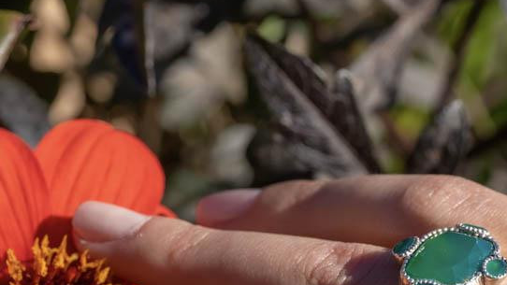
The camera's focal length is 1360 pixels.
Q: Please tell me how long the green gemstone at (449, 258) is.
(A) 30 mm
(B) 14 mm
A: (B)
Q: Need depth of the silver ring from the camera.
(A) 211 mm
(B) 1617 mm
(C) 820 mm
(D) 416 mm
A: (A)
